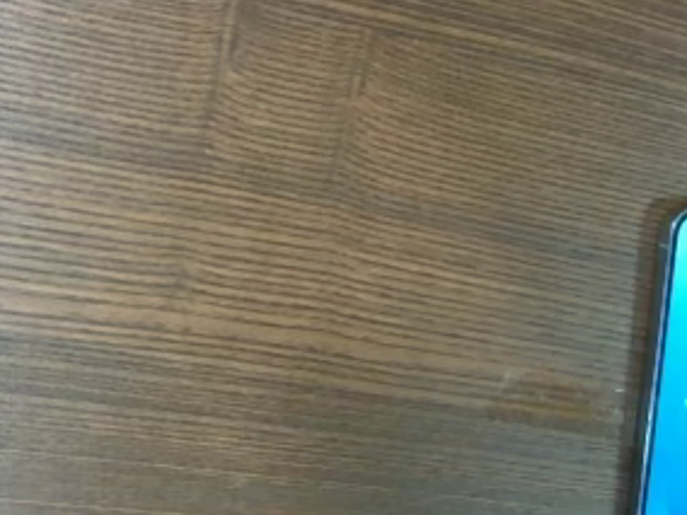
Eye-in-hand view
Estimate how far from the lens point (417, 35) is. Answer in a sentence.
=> I'd estimate 0.224m.
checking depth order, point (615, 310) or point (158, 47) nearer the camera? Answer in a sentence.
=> The nearer one is point (158, 47).
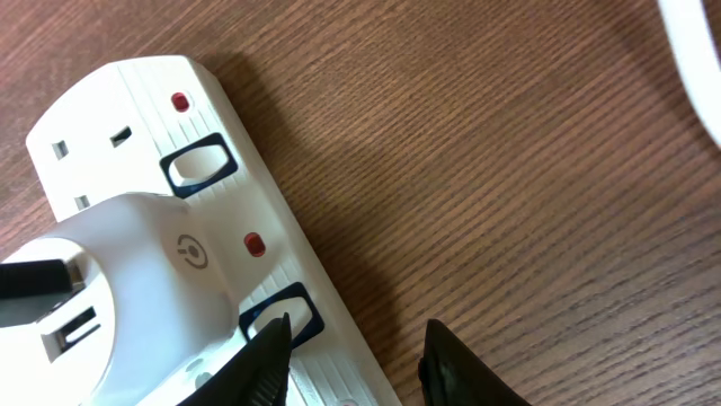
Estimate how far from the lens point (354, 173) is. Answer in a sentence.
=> I'd estimate 0.123m.
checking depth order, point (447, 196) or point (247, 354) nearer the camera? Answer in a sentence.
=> The nearer one is point (247, 354).
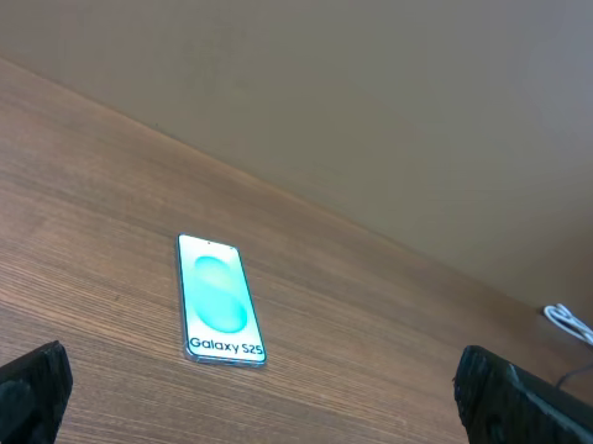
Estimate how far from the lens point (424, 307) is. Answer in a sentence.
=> I'd estimate 0.579m.
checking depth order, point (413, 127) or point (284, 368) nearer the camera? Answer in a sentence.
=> The nearer one is point (284, 368).
